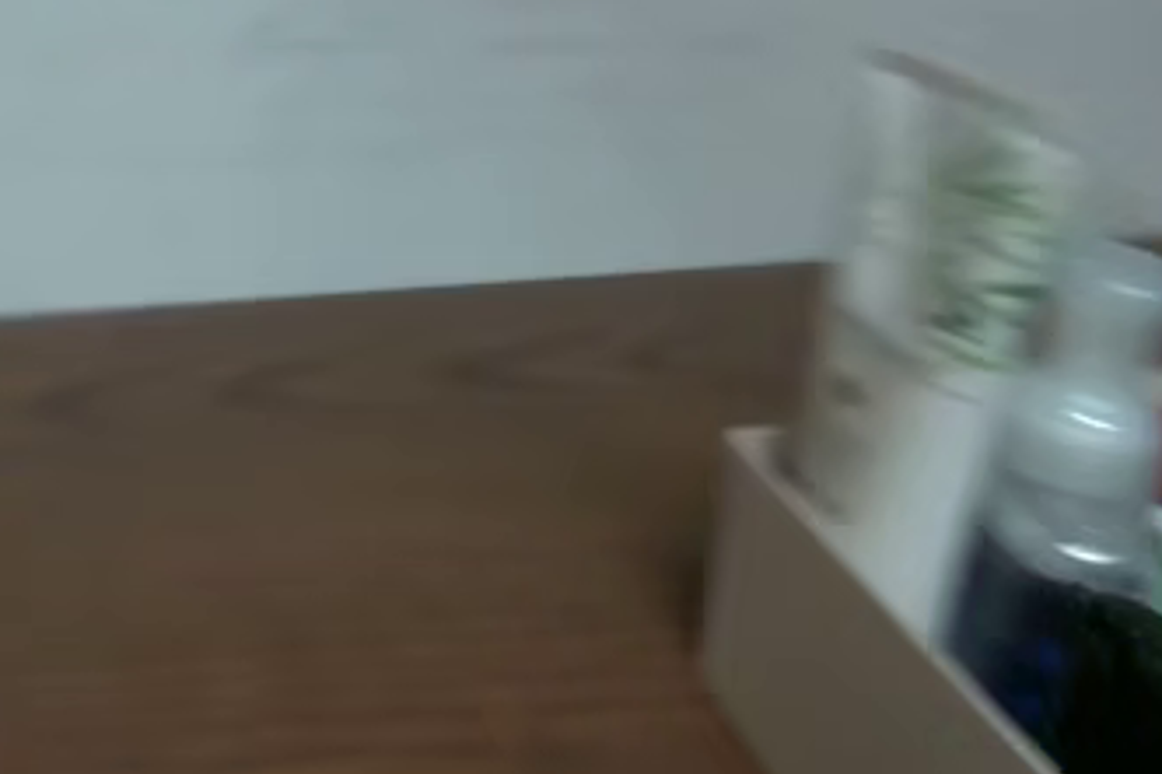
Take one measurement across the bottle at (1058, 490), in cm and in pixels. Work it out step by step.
Physical size: about 4.1 cm
Edges: (996, 474), (1149, 513)
Size in pixels = sqrt((1149 - 996)^2 + (513 - 474)^2) = 158 px
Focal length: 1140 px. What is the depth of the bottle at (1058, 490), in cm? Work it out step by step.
Depth = focal length * physical size / size in pixels = 1140 * 4.1 / 158 = 29.6 cm
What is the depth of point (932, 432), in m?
0.28
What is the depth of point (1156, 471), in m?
0.30
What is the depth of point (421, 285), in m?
0.66
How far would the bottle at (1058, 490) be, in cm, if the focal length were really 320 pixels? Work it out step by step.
Depth = focal length * physical size / size in pixels = 320 * 4.1 / 158 = 8.3 cm
